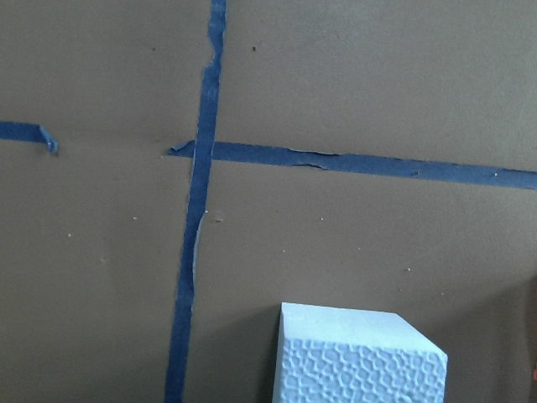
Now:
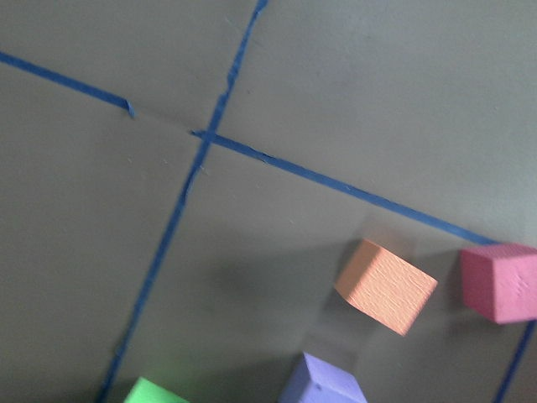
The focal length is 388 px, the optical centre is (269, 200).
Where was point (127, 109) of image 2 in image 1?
[42, 142]
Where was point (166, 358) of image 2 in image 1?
out of view
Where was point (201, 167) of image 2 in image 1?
[205, 211]
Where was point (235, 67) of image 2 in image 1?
[217, 12]
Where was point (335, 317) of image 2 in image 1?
out of view
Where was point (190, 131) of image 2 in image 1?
[166, 149]
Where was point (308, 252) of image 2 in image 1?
[456, 319]
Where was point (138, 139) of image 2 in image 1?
[75, 192]
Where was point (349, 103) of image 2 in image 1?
[447, 16]
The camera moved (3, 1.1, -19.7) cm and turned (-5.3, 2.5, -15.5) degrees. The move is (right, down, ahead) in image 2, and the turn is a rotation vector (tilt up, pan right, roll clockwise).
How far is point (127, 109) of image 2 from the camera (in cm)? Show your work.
In image 1: (42, 142)
Lens distortion: small
Corrected for the turn = (42, 142) rotated by (5.3, -2.5, 15.5) degrees = (43, 38)
Shift in x = 43 - 127 = -84 px
Pixels from centre = 43 - 269 = -226 px
Depth = (focal length × move right - pixels from centre × move ahead) / shift = (388 × 3 - (-226) × (-19.7)) / (-84) = (1164 - 4452.2) / (-84) = -3288.2 / (-84) = 39.1 cm
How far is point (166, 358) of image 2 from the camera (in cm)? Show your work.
In image 1: out of view, so can't triangulate
Depth by eye ≈ 40.6 cm
